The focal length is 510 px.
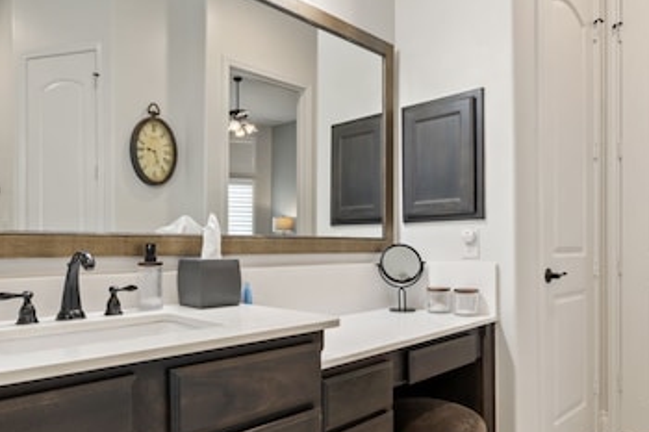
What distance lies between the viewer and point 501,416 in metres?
2.07

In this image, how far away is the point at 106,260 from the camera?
1446 mm

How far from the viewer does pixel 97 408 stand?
806mm

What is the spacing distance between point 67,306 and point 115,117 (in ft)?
1.91

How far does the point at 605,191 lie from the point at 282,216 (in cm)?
193

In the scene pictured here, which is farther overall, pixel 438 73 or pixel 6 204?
pixel 438 73

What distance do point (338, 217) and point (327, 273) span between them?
29cm

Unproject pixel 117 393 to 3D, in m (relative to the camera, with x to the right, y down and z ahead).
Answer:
(-0.36, 0.31, 0.83)

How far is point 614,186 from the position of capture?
2898mm

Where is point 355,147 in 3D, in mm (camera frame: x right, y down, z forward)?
(132, -306, 2381)

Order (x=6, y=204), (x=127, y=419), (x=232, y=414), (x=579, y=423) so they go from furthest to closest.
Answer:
(x=579, y=423) > (x=6, y=204) > (x=232, y=414) > (x=127, y=419)

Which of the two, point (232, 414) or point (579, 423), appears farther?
point (579, 423)

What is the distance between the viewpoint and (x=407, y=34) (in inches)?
100

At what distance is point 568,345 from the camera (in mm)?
2496

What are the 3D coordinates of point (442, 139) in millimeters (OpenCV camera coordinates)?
(516, -330, 2342)

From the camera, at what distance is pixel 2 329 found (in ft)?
3.64

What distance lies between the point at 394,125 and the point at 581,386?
163 cm

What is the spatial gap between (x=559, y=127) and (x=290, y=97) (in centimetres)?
129

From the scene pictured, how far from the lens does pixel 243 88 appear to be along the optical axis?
6.25ft

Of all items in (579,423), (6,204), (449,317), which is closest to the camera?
(6,204)

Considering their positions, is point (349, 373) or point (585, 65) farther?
point (585, 65)

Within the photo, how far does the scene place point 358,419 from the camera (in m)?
1.39

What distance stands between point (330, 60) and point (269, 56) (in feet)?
1.13
